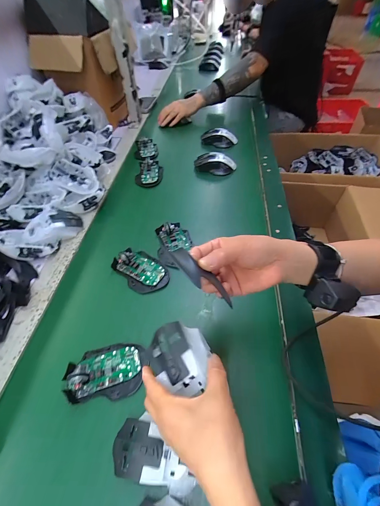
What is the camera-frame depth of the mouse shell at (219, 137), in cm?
75.2
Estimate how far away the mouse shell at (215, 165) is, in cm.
65.6
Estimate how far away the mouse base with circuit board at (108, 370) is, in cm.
33.9
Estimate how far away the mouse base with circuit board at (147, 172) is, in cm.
66.7
